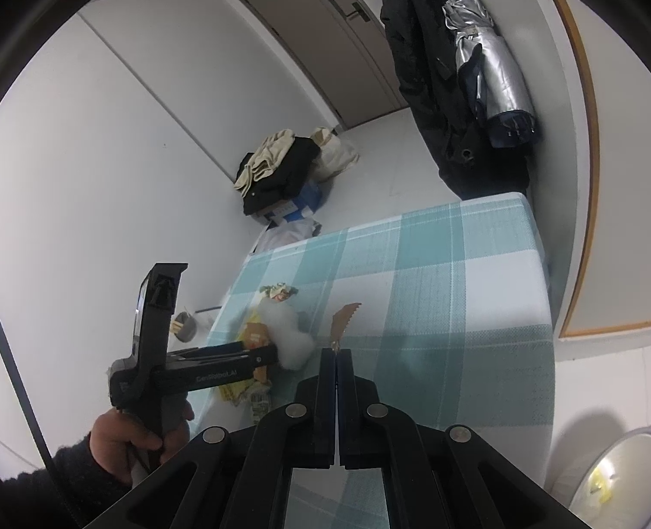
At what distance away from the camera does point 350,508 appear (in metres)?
0.126

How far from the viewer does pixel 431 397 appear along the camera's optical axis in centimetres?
15.5

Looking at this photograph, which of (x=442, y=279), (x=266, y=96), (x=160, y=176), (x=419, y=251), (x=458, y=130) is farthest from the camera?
(x=266, y=96)

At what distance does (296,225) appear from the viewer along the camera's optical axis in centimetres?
122.4

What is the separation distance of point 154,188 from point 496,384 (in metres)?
1.323

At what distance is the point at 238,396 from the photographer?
0.854 feet

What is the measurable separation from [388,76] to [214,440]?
2.473 m

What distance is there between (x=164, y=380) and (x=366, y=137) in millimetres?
2060

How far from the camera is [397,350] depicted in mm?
196

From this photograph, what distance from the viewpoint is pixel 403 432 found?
62mm

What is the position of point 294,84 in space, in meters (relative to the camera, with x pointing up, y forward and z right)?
(1.609, 1.964, -0.286)

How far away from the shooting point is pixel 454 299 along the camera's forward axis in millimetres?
193

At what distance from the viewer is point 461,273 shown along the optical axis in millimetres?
204

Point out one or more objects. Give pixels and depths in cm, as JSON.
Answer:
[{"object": "dark coat", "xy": [429, 84], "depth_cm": 28.4}]

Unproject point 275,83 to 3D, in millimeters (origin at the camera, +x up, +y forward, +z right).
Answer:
(1473, 1767, -416)

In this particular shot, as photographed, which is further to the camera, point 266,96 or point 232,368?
point 266,96

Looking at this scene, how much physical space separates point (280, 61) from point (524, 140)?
242.7 cm

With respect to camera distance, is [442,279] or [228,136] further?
[228,136]
